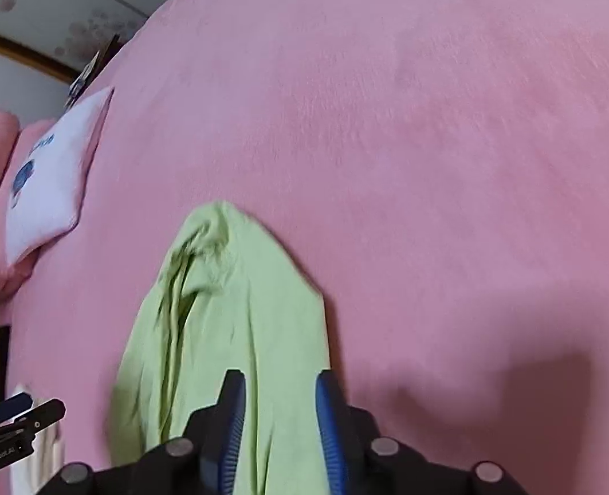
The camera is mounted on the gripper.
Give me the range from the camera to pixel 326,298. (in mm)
212 mm from the camera.
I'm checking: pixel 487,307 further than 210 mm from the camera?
Nope
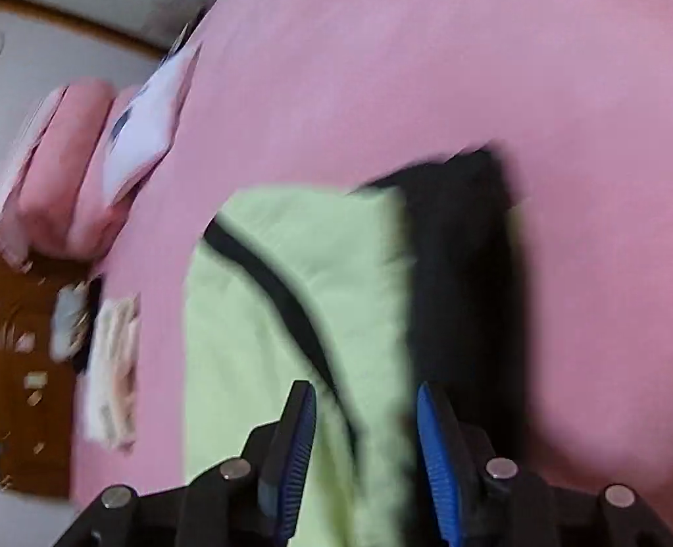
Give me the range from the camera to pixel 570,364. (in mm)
120 mm from the camera.
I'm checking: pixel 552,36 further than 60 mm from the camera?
Yep
